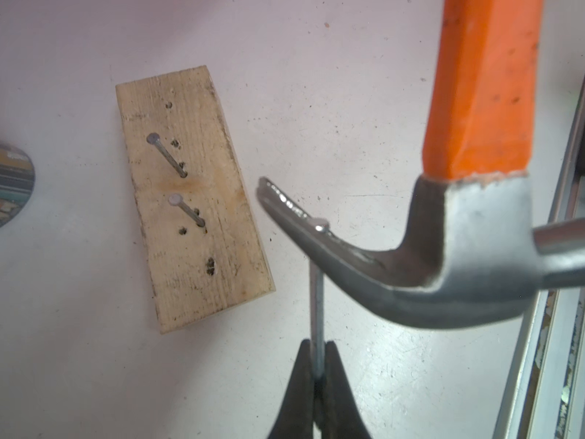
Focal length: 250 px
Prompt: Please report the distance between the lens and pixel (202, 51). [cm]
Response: 28.9 cm

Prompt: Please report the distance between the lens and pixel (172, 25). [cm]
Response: 29.8 cm

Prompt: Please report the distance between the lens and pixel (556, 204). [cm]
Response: 23.9 cm

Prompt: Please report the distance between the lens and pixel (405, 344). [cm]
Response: 20.5 cm

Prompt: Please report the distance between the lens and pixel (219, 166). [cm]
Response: 20.6 cm

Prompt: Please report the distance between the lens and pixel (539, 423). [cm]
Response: 18.6 cm

